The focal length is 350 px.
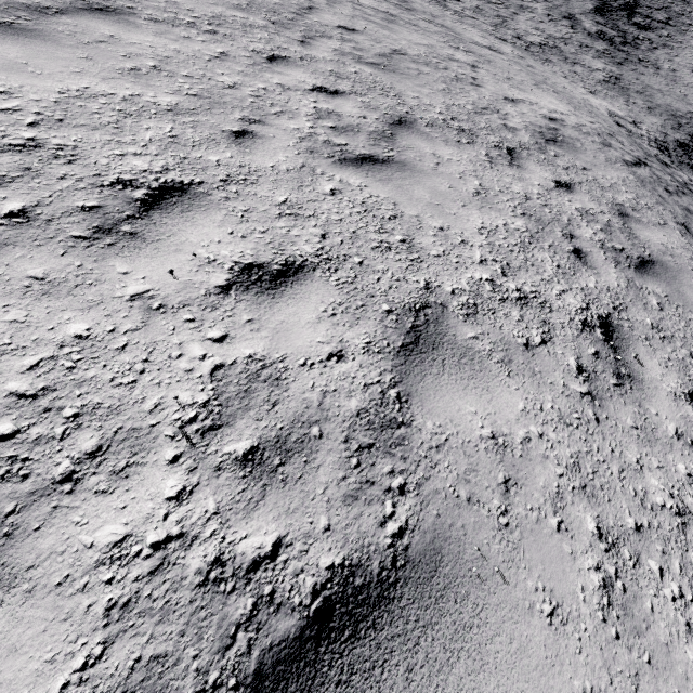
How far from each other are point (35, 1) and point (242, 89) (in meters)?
2.46

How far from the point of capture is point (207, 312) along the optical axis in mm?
2062

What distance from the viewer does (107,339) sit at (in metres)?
1.78

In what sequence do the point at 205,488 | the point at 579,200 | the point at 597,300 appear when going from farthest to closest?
1. the point at 579,200
2. the point at 597,300
3. the point at 205,488

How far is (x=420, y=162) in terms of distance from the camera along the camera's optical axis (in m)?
4.44

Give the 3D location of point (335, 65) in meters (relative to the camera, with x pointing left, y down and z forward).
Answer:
(0.19, -4.75, 5.85)

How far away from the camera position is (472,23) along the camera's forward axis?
20.0 metres

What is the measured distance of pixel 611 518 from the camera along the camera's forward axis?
6.95ft

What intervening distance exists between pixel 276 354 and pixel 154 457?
800 mm

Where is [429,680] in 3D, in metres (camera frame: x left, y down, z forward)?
(-0.32, 1.29, 1.34)

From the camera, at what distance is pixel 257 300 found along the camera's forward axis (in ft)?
7.32

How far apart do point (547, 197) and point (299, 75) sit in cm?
409

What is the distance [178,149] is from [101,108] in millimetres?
793

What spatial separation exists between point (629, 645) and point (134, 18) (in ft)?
25.2

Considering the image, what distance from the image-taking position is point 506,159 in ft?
18.6

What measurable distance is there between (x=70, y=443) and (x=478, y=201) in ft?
14.8

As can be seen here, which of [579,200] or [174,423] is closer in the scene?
[174,423]

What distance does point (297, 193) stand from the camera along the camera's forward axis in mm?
3135

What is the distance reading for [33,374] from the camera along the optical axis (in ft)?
5.17

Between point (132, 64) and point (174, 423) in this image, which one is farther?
point (132, 64)

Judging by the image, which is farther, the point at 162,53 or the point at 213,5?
the point at 213,5

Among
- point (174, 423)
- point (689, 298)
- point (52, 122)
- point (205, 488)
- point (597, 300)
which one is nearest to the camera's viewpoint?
point (205, 488)

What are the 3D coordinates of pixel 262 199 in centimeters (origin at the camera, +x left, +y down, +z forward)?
(71, -124, 292)
